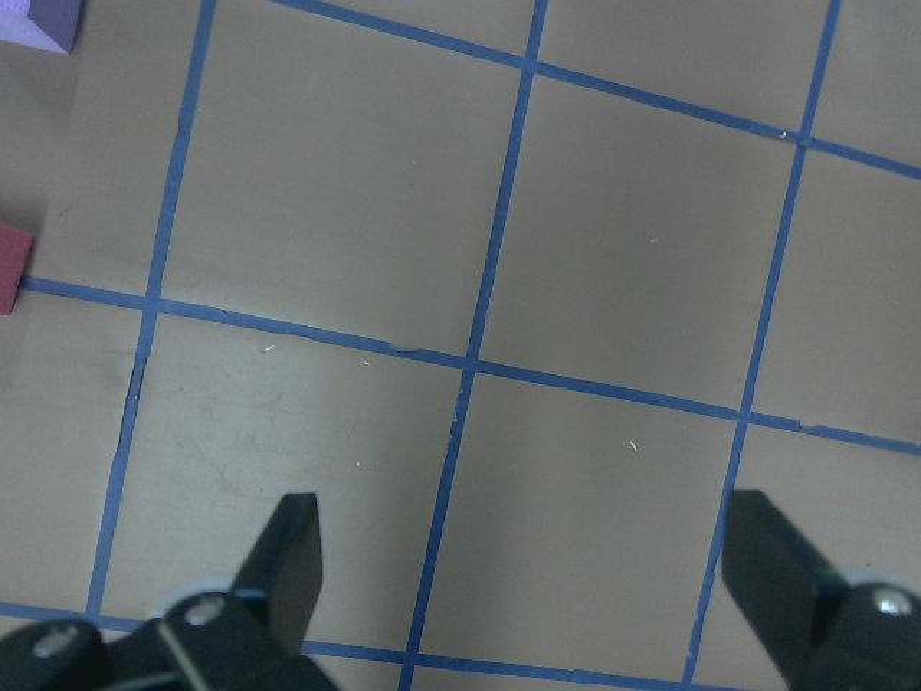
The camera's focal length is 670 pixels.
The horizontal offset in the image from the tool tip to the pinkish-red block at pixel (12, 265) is 32.9 cm to the left.
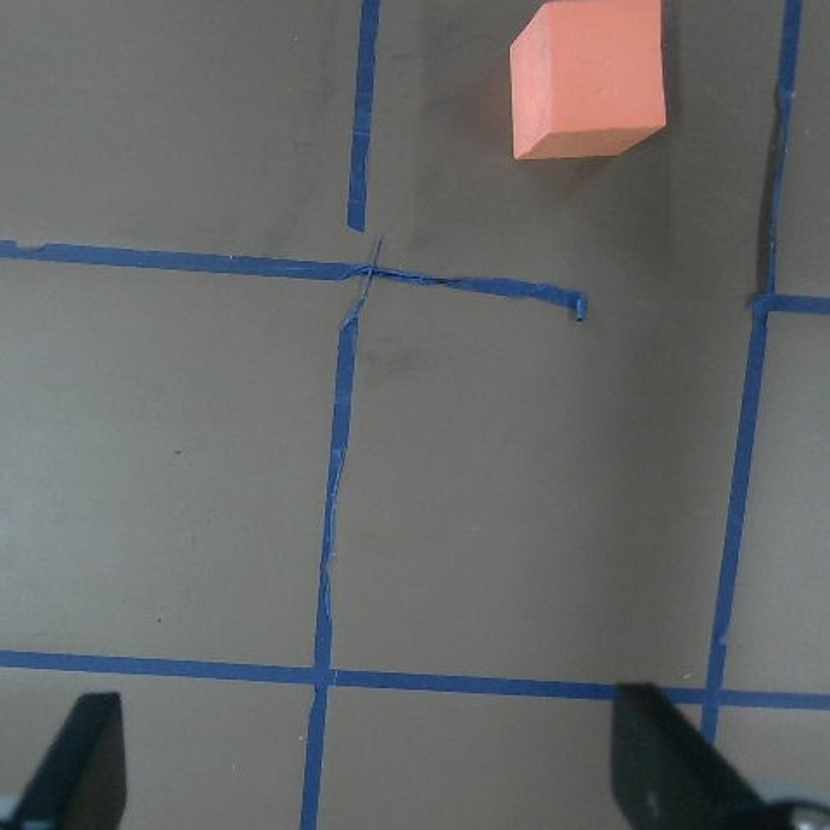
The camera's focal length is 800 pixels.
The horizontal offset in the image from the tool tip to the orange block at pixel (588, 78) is 12.5 cm to the right.
